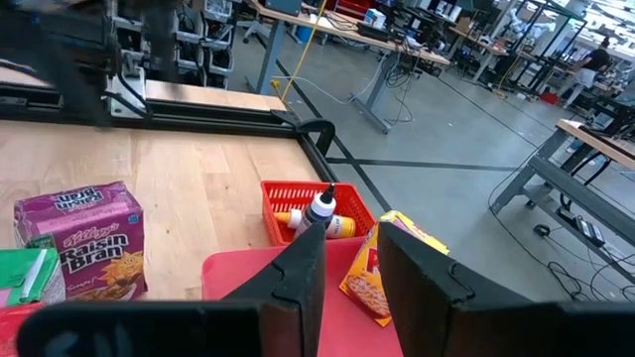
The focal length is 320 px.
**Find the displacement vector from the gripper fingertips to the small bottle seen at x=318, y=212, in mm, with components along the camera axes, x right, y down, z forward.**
(-11, 20, 271)

